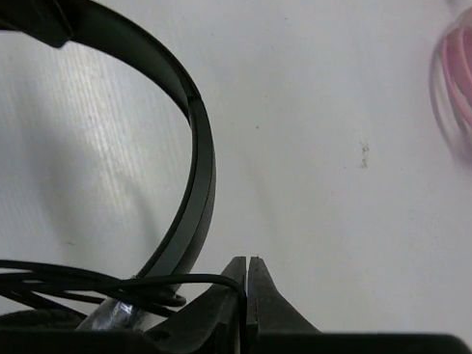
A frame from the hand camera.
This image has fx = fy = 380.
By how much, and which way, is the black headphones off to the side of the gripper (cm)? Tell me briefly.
Something like 7.2cm to the left.
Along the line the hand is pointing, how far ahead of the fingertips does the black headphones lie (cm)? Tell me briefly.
I'd say 6.7cm.
